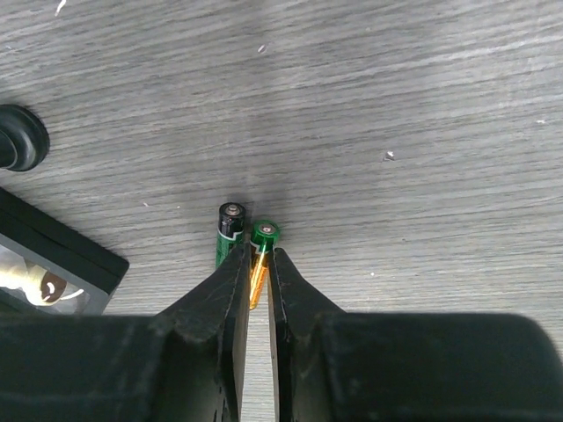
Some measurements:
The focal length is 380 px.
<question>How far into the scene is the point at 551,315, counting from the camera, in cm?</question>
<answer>Maybe 15.7 centimeters.</answer>
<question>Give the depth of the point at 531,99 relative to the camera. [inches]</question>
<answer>The camera is 4.6 inches from the point at 531,99.</answer>
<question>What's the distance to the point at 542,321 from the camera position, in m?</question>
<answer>Approximately 0.159 meters.</answer>
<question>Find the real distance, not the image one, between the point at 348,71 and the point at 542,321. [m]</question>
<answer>Straight line: 0.130 meters.</answer>
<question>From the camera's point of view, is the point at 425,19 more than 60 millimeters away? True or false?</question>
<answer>True</answer>
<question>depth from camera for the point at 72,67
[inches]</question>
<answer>The depth is 5.0 inches.</answer>
